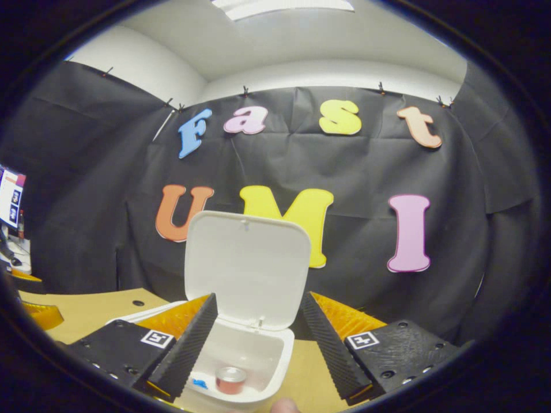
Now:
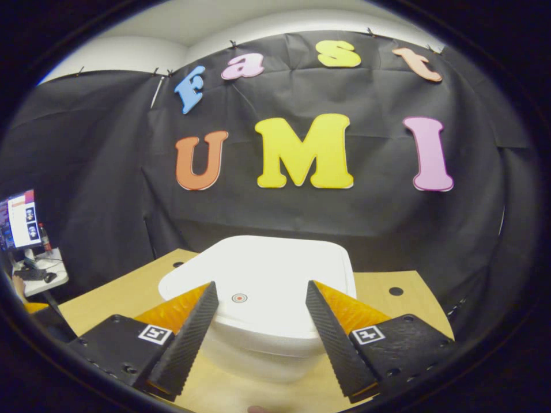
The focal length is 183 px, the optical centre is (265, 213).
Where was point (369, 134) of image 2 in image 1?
[351, 214]
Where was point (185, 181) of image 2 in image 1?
[162, 228]
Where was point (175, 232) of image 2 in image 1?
[142, 272]
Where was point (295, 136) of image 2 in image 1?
[277, 209]
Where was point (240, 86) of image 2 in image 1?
[237, 143]
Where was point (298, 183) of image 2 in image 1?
hidden
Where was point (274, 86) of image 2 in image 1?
[269, 149]
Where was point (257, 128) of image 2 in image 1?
[242, 193]
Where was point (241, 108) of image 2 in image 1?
[232, 167]
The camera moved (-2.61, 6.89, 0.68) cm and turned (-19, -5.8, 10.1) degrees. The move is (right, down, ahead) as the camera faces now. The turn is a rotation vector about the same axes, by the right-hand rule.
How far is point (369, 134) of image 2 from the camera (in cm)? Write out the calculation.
In image 1: (351, 214)
Lens distortion: too large to triangulate
Depth by eye ≈ 48.2 cm
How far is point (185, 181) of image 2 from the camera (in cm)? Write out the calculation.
In image 1: (162, 228)
Lens distortion: too large to triangulate
Depth by eye ≈ 81.1 cm
